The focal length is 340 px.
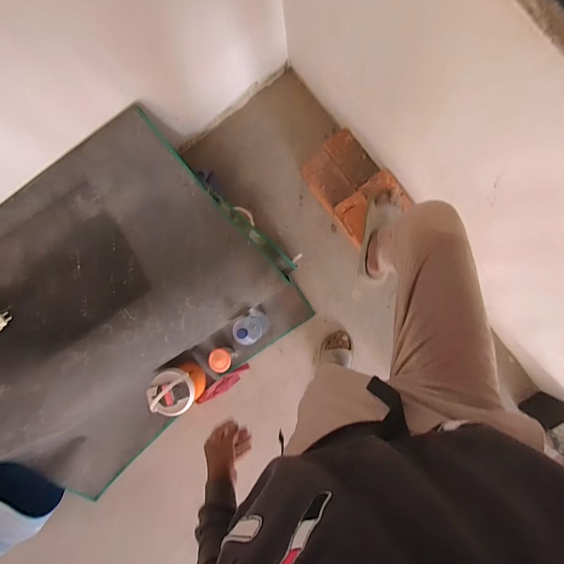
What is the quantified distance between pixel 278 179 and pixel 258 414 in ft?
2.88

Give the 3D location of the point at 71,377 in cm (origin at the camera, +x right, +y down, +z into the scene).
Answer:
(-62.1, 28.1, 100.8)

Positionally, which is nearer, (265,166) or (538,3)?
(538,3)

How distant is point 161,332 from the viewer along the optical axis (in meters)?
1.03

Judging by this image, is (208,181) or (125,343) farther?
(208,181)

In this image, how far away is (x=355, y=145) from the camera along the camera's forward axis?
111.6 cm

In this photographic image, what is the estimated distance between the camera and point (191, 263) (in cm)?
104.4

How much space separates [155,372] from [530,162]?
115.5 cm

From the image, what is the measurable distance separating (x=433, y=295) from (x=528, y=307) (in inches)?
24.77

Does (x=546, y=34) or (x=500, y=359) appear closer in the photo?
(x=546, y=34)

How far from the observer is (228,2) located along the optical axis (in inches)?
34.05

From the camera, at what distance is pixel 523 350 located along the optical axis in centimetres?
105.2

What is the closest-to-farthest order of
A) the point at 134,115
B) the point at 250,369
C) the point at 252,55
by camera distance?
the point at 134,115 → the point at 252,55 → the point at 250,369

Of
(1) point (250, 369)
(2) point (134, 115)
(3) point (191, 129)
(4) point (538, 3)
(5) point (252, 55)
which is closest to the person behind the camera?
(4) point (538, 3)

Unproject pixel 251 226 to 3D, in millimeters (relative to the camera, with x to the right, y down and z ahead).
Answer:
(-99, -182, 1114)

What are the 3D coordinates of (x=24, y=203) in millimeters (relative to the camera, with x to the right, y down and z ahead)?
(-713, -219, 948)

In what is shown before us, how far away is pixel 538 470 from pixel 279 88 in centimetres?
126.8

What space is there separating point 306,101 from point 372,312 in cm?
77.5

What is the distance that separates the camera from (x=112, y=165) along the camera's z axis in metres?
0.97

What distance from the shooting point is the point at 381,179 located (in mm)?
1050

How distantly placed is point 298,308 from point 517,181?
80.5 cm

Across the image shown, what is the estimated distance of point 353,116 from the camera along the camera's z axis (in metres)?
1.06

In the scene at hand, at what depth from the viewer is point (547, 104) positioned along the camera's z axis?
0.48 m
